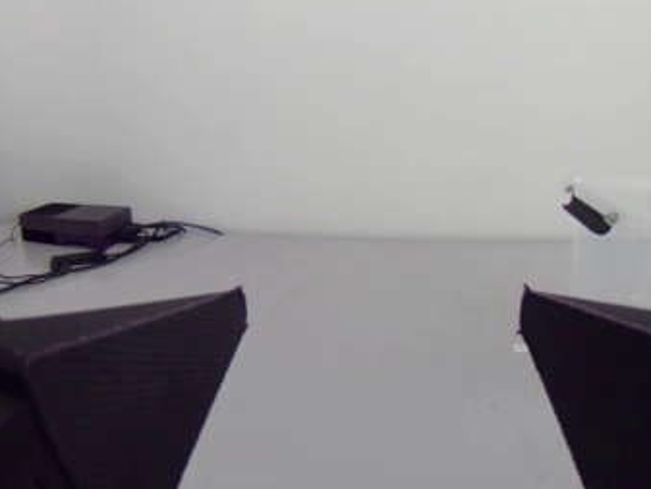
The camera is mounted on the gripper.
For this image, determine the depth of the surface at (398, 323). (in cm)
50.4 centimeters
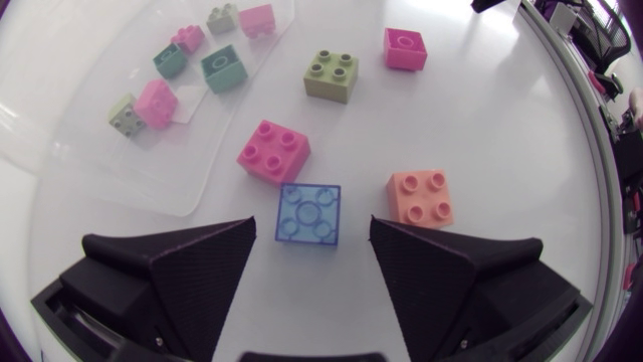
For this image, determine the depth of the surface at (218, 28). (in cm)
22.0 centimeters
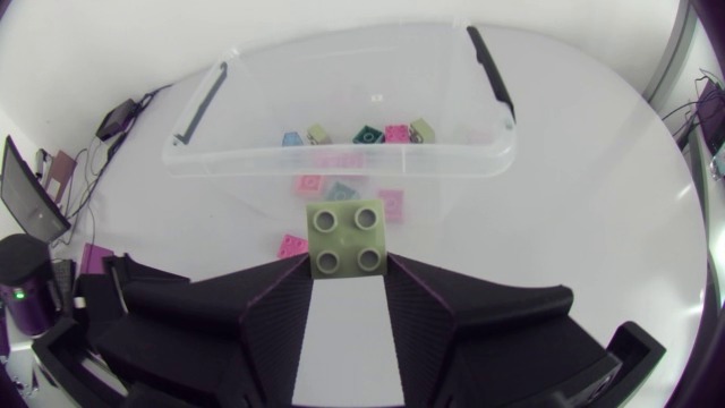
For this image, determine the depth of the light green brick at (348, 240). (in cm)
9.9 centimeters
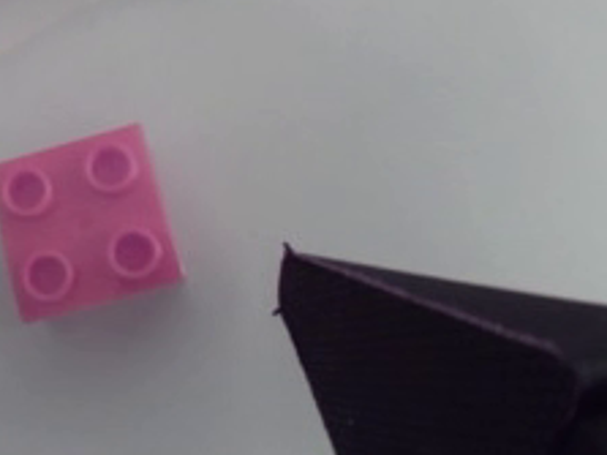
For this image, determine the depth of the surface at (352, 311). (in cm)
9.1 centimeters
